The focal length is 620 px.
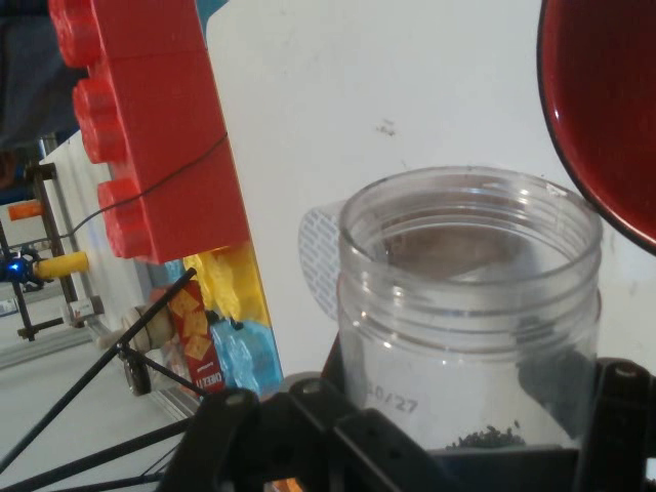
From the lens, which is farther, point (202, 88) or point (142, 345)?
point (142, 345)

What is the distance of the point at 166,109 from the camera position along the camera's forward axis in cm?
89.0

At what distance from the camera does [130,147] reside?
86.6cm

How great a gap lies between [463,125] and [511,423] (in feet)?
0.87

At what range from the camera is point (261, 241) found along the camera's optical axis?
68.4 centimetres

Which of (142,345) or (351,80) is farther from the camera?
(142,345)

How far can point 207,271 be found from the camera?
105.4 centimetres

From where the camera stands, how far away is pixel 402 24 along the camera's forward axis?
0.41 meters

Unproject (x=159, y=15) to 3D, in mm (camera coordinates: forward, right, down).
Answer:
(889, -245, -325)

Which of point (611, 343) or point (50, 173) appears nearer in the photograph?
point (611, 343)

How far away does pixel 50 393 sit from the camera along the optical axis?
2034mm

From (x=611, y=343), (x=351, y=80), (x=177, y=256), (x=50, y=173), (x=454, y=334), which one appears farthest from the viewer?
(x=50, y=173)

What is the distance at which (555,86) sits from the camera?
0.25 m

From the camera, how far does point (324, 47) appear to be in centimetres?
48.8

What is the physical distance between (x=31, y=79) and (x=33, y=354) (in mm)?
1719

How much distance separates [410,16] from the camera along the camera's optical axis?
39.7cm

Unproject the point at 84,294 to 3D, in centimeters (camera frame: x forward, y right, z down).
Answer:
(192.9, -76.4, 15.6)

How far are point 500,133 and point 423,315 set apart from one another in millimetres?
242

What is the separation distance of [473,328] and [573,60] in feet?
0.51

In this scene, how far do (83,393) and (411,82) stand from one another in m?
1.78

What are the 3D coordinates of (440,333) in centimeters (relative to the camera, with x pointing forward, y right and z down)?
(14.0, 2.4, 2.0)

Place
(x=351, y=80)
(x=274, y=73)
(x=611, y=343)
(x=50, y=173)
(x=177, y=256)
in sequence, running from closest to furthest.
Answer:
(x=611, y=343) < (x=351, y=80) < (x=274, y=73) < (x=177, y=256) < (x=50, y=173)

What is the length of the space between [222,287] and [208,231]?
128 millimetres
